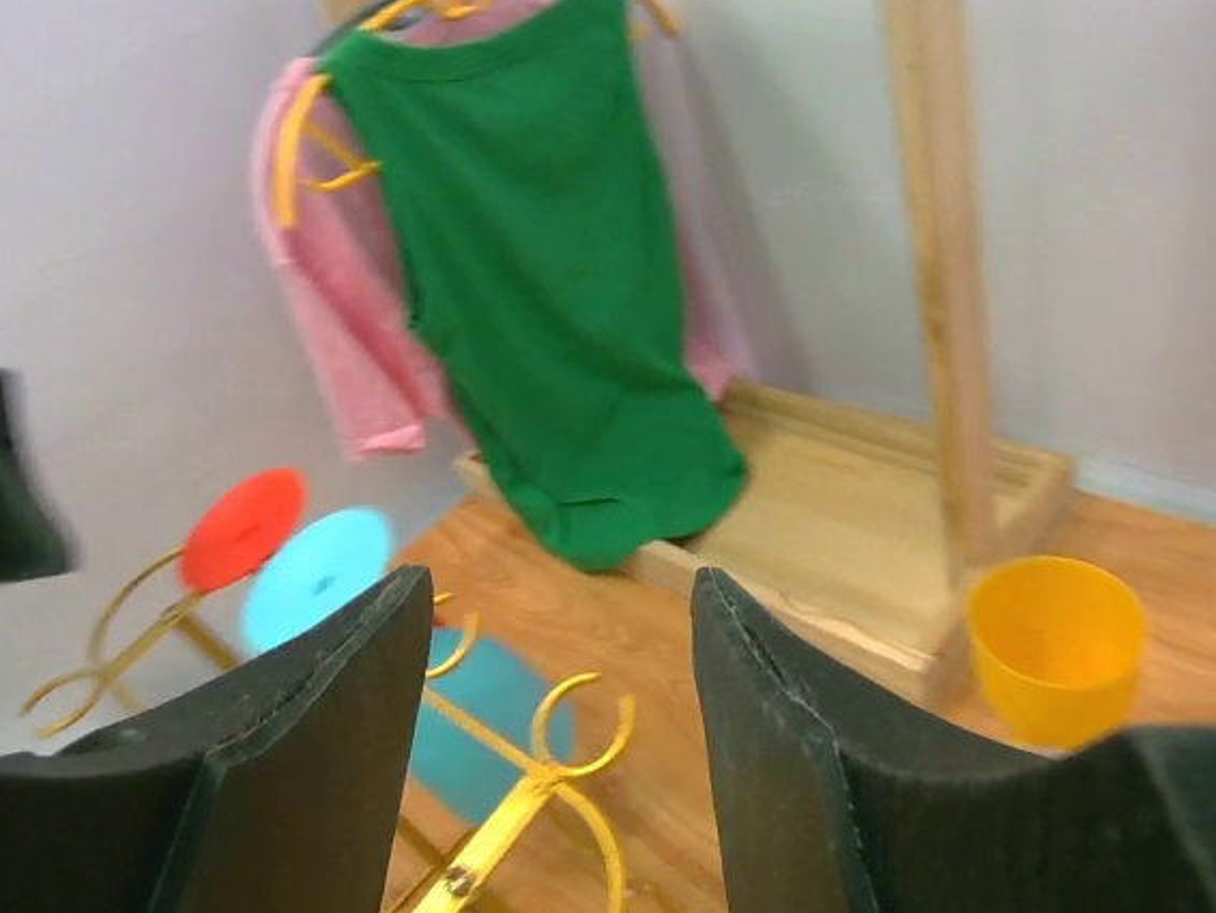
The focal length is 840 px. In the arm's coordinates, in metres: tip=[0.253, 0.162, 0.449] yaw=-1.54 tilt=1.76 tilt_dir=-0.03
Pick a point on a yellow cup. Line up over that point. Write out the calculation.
Yellow cup: pixel (1058, 626)
Where the gripper would land: below the picture
Offset right in the picture ≈ 0.177 m
Offset up in the picture ≈ 0.211 m
Picture right, in the arm's axes = (cos(yaw), sin(yaw)) = (cos(-1.54), sin(-1.54)) = (0.031, -1.000)
Picture up, in the arm's axes = (-sin(yaw), cos(yaw)) = (1.000, 0.031)
Move = offset right × picture right + offset up × picture up = 0.177 × (0.031, -1.000) + 0.211 × (1.000, 0.031) = (0.216, -0.170) m
Target = tip + move = (0.253, 0.162) + (0.216, -0.170) = (0.469, -0.008) m
Length of the move = √(0.216² + (-0.170)²) = 0.275 m
Already lined up (within 0.02 m)? 0.275 ≥ 0.02, so no
